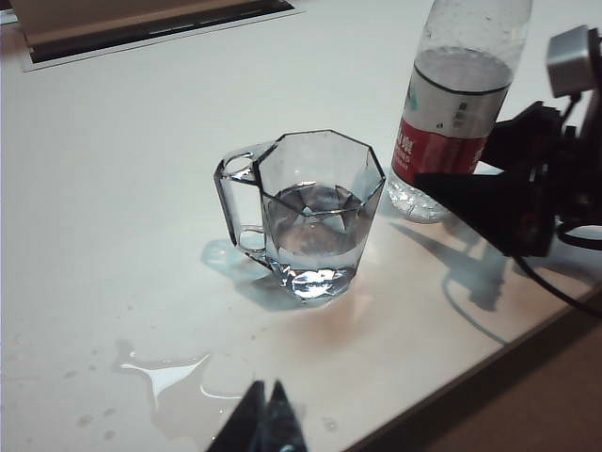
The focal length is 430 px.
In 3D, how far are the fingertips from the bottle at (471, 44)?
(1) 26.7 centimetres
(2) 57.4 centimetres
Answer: 1
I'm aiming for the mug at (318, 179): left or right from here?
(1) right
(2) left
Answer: 1
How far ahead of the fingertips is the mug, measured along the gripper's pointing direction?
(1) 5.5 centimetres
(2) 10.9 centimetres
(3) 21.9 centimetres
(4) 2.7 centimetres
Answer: 3
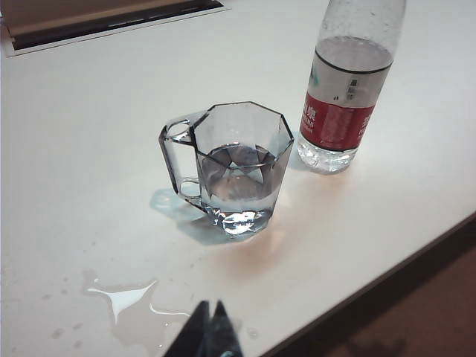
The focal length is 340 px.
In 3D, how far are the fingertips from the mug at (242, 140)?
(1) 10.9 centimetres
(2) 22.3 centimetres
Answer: 2
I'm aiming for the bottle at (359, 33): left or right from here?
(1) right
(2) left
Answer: 1
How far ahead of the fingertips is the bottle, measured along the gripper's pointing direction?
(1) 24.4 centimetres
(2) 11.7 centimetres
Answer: 1
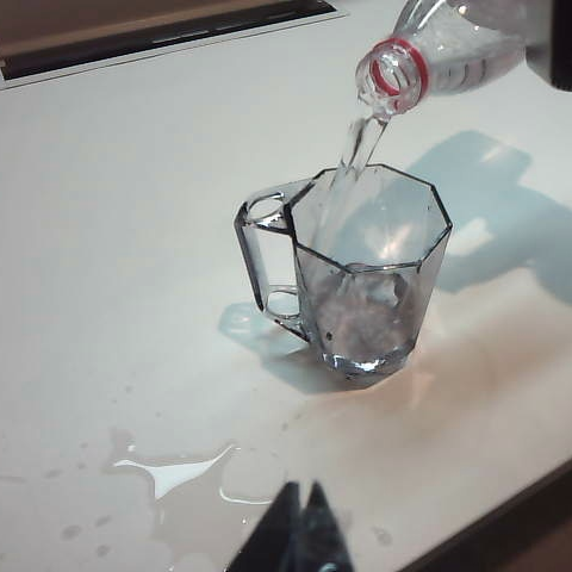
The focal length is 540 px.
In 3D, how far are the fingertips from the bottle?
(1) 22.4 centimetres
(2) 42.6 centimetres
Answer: 1
